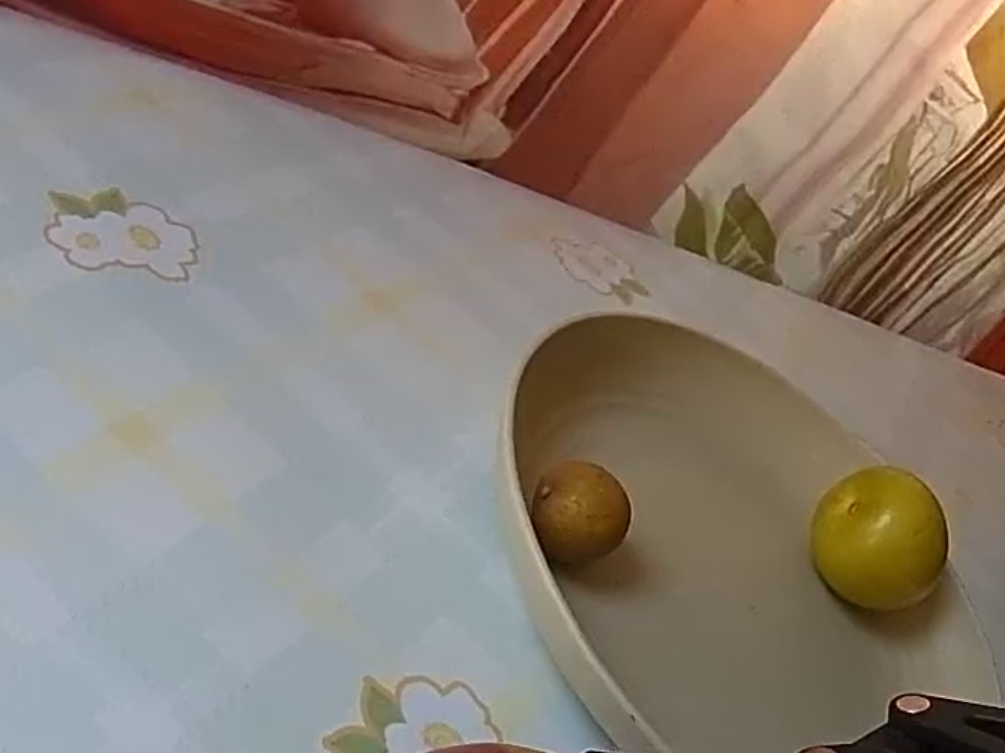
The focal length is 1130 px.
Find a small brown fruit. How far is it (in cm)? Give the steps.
Location: (579, 507)
Edges: (560, 464), (599, 557)
Apparent size = √((599 − 560)² + (557 − 464)²) = 101 px
Real size ≈ 2.5 cm
Distance = focal length × real size / apparent size = 1130 × 2.5 / 101 = 28.0 cm
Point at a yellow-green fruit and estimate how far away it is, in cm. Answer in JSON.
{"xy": [879, 534], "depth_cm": 33.1}
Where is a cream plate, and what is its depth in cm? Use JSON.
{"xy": [704, 644], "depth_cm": 30.4}
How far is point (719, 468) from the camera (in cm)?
36.0
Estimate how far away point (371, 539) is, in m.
0.270
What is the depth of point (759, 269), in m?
0.662
